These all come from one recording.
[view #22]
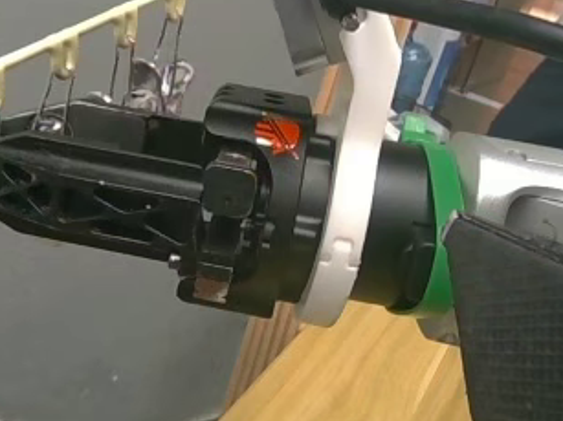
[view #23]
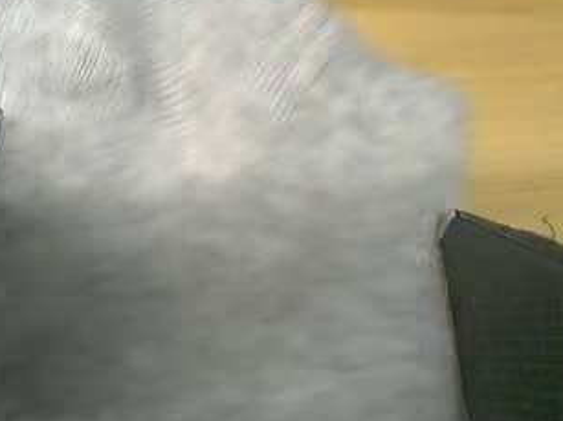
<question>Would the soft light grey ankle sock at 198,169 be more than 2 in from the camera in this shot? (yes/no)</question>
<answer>Yes</answer>
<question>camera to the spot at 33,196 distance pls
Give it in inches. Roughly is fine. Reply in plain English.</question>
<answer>The camera is 4 in from the spot at 33,196.</answer>
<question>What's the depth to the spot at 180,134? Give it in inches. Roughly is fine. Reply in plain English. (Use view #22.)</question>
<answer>Somewhere near 8 in.</answer>
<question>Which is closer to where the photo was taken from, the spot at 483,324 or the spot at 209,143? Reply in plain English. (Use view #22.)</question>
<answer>Should be the spot at 483,324.</answer>
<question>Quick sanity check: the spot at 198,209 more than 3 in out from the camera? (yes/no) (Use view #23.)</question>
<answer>Yes</answer>
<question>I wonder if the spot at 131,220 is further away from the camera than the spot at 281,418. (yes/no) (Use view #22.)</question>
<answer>No</answer>
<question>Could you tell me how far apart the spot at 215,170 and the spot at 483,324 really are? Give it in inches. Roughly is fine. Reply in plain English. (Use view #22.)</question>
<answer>Looks like 3 in.</answer>
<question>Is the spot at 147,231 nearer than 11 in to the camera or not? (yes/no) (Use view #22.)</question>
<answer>Yes</answer>
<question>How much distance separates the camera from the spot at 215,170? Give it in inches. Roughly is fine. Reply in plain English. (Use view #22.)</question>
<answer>The camera is 7 in from the spot at 215,170.</answer>
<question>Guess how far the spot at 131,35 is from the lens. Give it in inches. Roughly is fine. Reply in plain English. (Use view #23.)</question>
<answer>I'd estimate 4 in.</answer>
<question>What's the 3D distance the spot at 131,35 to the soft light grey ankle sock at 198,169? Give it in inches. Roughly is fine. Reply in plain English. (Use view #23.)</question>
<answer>It's about 1 in.</answer>
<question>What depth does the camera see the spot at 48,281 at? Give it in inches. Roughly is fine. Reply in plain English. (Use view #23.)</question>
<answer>Roughly 4 in from the viewpoint.</answer>
